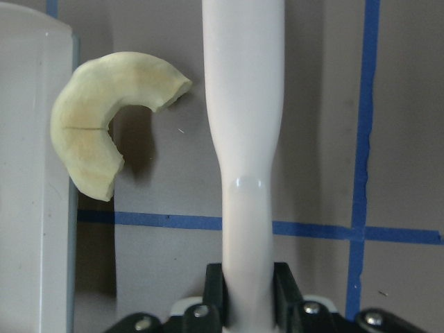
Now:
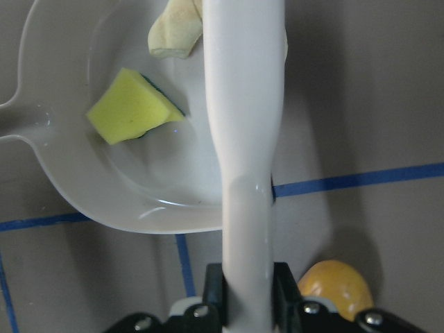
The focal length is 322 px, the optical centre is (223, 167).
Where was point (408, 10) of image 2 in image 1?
[331, 69]
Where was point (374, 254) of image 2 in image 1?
hidden
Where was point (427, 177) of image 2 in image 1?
[313, 242]
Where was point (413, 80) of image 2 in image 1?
[321, 140]
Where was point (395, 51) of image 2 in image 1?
[311, 106]
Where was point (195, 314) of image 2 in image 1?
on the gripper
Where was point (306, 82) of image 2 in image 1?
hidden
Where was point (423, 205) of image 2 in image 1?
[304, 271]
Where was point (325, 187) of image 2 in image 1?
[211, 229]
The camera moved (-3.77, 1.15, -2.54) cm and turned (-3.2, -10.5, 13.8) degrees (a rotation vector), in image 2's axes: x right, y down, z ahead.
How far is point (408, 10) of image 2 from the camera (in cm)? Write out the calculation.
In image 1: (331, 69)
Lens distortion: small
With the camera's turn undone = (331, 69) rotated by (3.2, 10.5, -13.8) degrees = (372, 8)
Disparity in x = 372 - 408 = -36 px
Pixels from centre = 372 - 223 = 149 px
Depth = (focal length * move right - pixels from centre * move ahead) / disparity = (322 * (-3.77) - 149 * (-2.54)) / (-36) = (-1213.94 - (-378.46)) / (-36) = -835.48 / (-36) = 23.2 cm
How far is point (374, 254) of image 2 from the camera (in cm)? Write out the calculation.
In image 1: hidden, so can't triangulate
Depth by eye: about 25.3 cm
